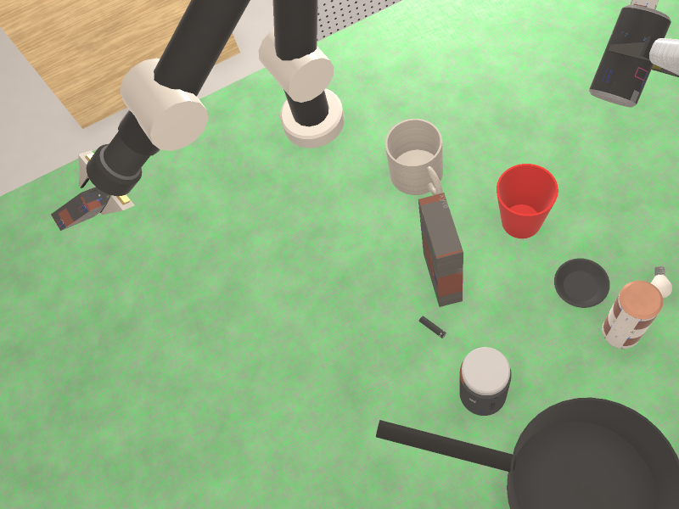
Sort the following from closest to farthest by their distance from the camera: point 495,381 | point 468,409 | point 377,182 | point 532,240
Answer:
1. point 495,381
2. point 468,409
3. point 532,240
4. point 377,182

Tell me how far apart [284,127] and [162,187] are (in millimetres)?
238

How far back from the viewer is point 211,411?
42.76 inches

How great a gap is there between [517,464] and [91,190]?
719mm

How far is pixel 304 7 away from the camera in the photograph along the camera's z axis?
3.310 ft

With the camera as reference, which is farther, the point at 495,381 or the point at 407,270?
the point at 407,270

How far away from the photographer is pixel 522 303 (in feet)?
3.56

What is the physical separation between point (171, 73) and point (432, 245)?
0.40 m

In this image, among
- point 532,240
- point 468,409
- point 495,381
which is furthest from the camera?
point 532,240

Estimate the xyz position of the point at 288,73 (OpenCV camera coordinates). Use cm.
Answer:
(-7.7, -27.1, 108.9)

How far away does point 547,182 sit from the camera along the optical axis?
1073 mm

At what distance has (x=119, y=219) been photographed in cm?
125.3

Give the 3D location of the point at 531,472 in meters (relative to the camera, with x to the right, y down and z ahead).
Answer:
(0.259, 0.294, 0.982)

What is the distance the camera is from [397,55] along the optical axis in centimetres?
131.4

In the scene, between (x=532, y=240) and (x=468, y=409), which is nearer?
(x=468, y=409)

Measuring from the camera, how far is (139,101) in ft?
3.05

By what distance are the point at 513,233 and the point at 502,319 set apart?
0.449 ft

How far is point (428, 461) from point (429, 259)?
0.28 m

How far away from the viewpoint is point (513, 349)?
1.06 meters

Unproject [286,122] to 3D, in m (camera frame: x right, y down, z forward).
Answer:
(-0.091, -0.226, 1.244)

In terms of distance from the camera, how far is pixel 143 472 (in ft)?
3.48

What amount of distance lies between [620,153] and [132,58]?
1.41 m

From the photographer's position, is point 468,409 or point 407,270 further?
point 407,270
